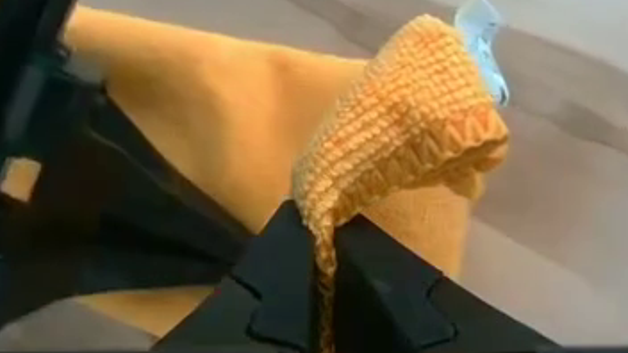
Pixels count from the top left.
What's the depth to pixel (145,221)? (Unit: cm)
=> 15.9cm
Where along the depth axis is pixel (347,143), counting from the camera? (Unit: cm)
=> 10.0cm
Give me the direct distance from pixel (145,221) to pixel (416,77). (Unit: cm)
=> 9.1cm
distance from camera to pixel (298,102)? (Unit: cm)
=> 18.3cm
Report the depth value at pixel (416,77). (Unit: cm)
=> 10.2cm
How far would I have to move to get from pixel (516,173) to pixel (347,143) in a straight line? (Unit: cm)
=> 8.9cm
